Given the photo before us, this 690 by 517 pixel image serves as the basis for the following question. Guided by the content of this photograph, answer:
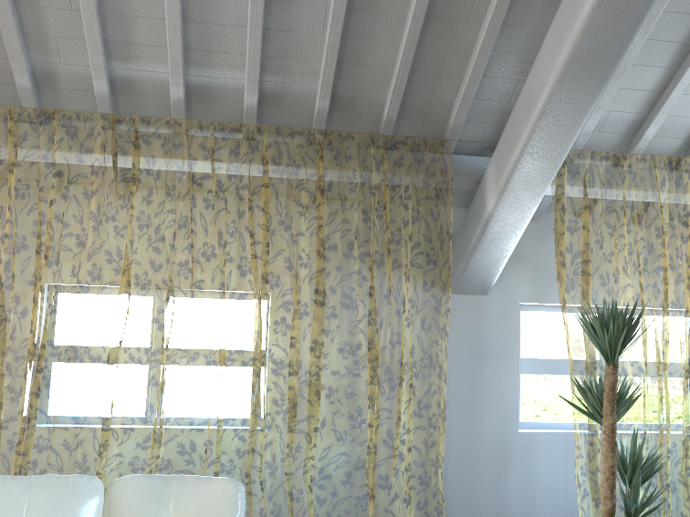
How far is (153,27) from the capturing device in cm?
442

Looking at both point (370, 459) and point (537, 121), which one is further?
point (370, 459)

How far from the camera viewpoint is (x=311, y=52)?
4586 millimetres

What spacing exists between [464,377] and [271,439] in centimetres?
483

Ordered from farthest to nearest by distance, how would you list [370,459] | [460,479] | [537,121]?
[370,459] > [460,479] > [537,121]

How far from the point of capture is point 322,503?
9.95m

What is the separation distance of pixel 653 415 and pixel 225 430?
582 cm

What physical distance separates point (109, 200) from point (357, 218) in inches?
131

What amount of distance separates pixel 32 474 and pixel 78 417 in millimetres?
1061

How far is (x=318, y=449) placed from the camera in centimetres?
1006

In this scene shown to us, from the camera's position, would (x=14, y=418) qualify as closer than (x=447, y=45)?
No

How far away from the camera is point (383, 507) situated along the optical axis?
9729mm

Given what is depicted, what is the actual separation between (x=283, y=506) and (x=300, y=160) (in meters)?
4.38

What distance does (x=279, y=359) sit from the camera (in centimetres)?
1045

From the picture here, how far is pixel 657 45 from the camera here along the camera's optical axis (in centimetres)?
457

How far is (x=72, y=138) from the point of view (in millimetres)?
10658

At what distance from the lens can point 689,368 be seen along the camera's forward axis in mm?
15535

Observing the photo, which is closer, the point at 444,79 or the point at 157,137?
the point at 444,79

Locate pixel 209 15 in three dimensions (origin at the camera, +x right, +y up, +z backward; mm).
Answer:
(-728, 1306, -4352)

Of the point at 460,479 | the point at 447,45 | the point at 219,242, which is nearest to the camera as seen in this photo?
the point at 447,45

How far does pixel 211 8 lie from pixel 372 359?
10.9 m

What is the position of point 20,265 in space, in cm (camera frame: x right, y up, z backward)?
(-415, -9, -1063)

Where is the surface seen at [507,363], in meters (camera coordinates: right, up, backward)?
(1.18, -0.76, -5.86)
